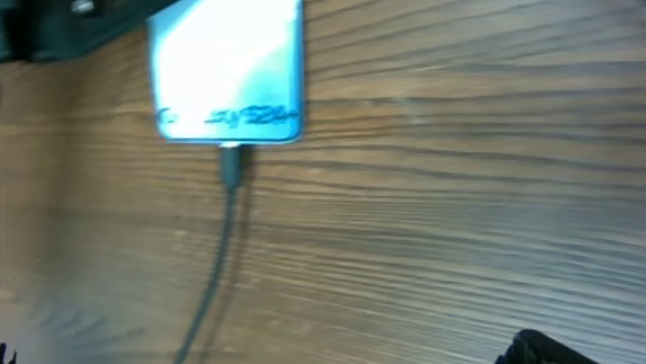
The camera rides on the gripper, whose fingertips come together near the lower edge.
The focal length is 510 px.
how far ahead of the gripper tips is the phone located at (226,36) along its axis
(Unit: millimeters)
184
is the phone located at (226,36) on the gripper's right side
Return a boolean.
false
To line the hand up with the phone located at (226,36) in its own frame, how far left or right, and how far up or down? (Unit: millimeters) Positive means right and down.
(-19, -25)
